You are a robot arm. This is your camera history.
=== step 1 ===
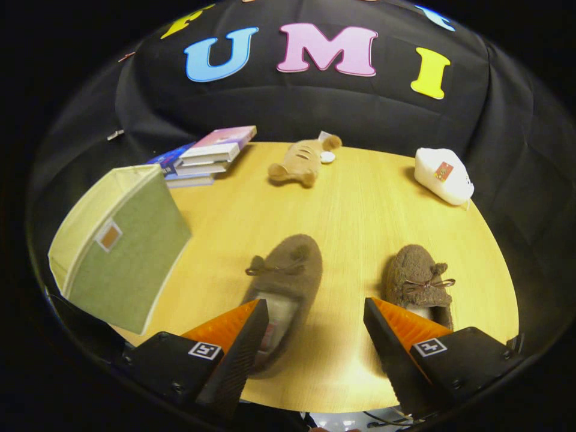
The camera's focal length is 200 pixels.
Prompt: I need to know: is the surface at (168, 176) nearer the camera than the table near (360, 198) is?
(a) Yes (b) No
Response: b

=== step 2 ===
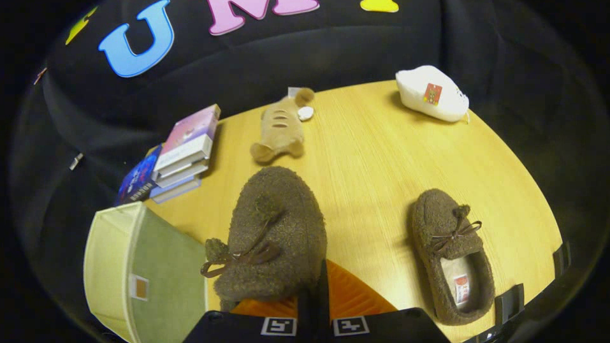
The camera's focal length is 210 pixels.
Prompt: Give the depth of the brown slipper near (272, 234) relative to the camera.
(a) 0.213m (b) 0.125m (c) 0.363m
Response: b

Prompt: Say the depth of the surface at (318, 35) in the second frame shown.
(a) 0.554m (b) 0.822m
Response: a

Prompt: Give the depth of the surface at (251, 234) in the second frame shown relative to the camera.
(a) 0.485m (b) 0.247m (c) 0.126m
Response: c

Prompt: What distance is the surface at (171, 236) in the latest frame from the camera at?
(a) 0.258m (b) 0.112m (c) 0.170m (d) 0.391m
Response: a

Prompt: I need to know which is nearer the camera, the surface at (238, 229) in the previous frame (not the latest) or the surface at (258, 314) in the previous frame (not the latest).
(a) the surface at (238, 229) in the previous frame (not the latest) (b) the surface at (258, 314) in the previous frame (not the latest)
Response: b

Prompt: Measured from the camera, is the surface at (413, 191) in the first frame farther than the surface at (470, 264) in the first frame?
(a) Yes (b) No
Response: a

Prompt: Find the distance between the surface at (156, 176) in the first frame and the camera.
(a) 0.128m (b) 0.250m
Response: b

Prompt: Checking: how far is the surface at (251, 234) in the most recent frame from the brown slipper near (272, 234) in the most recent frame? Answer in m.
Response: 0.014m

